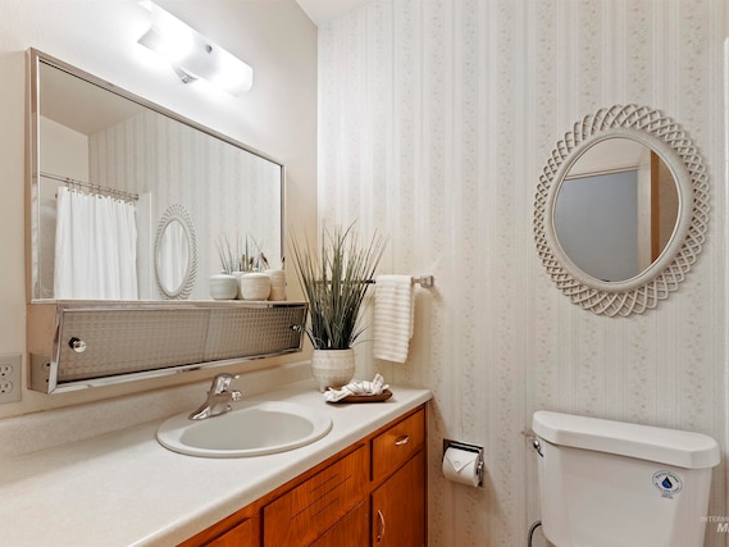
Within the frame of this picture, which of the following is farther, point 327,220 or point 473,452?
point 327,220

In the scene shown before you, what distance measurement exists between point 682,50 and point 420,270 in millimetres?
1104

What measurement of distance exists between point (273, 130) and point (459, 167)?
0.81 m

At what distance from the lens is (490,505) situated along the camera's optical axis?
1597 millimetres

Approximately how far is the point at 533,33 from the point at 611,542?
1.69 meters

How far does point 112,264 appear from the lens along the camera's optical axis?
113 cm

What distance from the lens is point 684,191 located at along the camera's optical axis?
1.30 metres

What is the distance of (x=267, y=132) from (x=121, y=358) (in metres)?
1.09

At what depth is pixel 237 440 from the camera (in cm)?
134

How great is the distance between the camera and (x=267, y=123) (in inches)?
70.0

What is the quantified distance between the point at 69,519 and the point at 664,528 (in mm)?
1431

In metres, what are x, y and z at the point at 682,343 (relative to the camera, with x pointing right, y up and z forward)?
(0.97, -0.22, 1.31)

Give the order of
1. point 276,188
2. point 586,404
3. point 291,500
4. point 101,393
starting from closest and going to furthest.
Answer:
point 291,500, point 101,393, point 586,404, point 276,188

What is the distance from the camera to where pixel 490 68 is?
5.37ft

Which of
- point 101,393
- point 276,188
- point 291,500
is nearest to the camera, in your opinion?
point 291,500

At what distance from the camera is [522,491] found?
1539 millimetres

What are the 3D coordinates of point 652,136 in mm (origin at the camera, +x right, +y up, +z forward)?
(909, 433, 1350)

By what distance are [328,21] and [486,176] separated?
1162 millimetres

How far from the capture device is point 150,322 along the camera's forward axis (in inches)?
46.4

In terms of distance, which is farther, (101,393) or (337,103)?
(337,103)

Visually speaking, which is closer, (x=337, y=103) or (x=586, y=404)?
(x=586, y=404)

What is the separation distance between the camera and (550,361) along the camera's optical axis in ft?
4.93

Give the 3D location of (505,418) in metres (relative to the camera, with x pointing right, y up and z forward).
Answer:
(0.52, -0.54, 1.58)
